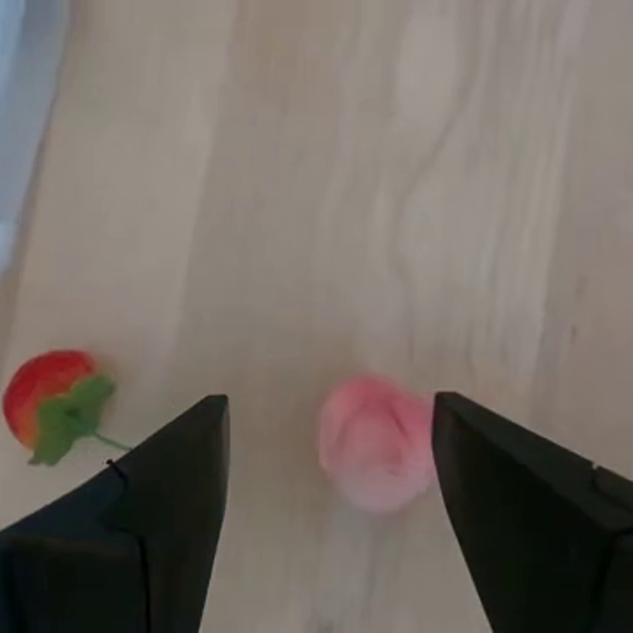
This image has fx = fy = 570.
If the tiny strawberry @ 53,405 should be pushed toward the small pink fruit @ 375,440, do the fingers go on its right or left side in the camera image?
left

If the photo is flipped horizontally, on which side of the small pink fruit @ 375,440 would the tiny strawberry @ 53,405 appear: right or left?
right

